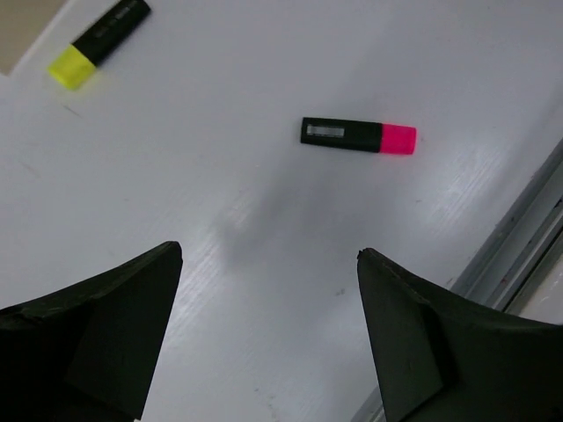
**Question:** Depth to point 129,82, please. Answer in inches.
**Answer:** Approx. 12.3 inches

**Question:** Depth to point 464,44, please. Answer in inches.
**Answer:** Approx. 13.0 inches

**Question:** Depth to point 453,74, please. Answer in inches.
**Answer:** Approx. 13.0 inches

**Question:** Depth to point 10,144, please. Answer in inches.
**Answer:** Approx. 12.1 inches

**Question:** Depth to point 146,323, please. Answer in inches.
**Answer:** Approx. 4.5 inches

**Question:** Depth to point 35,135, please. Answer in inches.
**Answer:** Approx. 12.1 inches

**Question:** Can you measure point 146,323 to point 527,246 in inches?
**Answer:** Approx. 14.1 inches

**Question:** From where this photo was taken, how far away is point 527,246 in inches?
**Answer:** Approx. 13.1 inches

